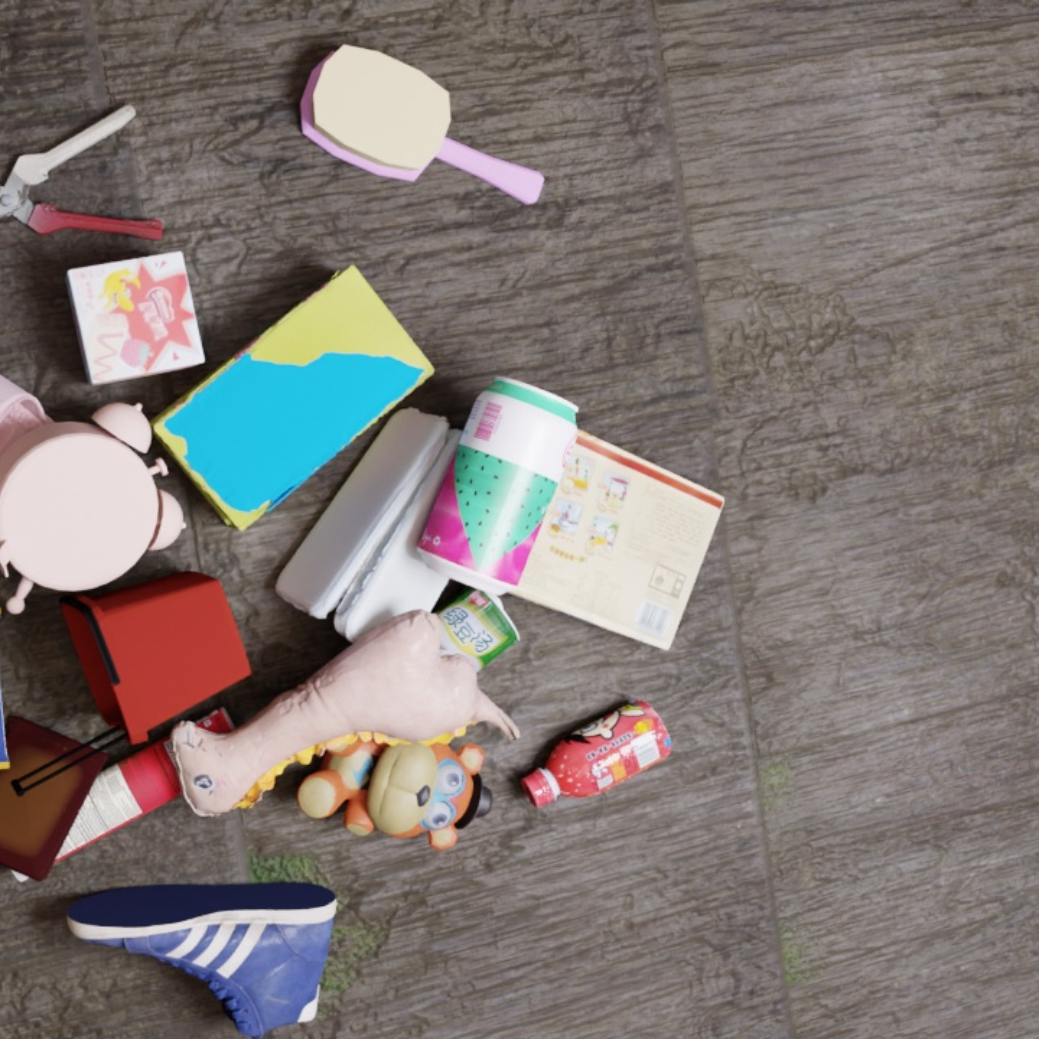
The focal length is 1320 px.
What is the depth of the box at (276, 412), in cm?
112.9
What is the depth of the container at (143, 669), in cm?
107.4
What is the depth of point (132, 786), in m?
1.106
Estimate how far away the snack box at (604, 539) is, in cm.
119.1
